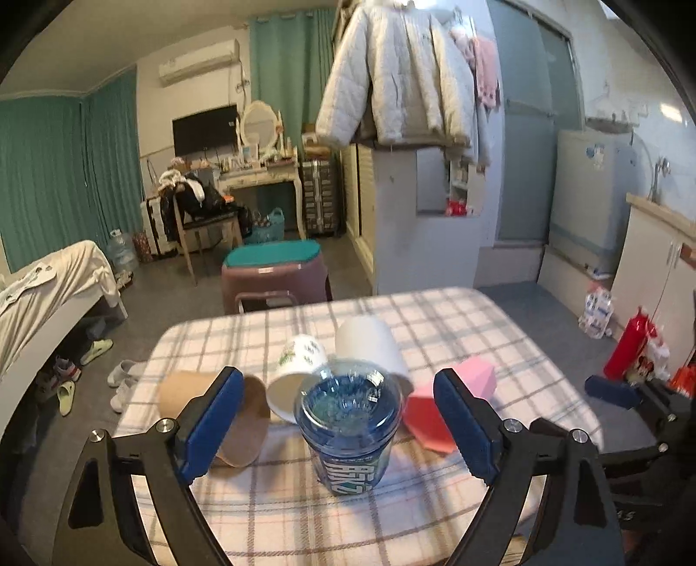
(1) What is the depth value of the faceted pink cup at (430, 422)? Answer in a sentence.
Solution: The distance between the lens and the faceted pink cup at (430, 422) is 0.208 meters.
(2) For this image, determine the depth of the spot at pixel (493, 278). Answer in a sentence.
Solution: Measured from the camera, the spot at pixel (493, 278) is 1.482 meters away.
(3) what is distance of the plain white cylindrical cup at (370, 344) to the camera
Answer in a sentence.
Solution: As far as I can tell, the plain white cylindrical cup at (370, 344) is 0.262 meters from the camera.
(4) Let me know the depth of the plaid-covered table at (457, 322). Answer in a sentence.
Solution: From where the picture was taken, the plaid-covered table at (457, 322) is about 0.387 meters away.
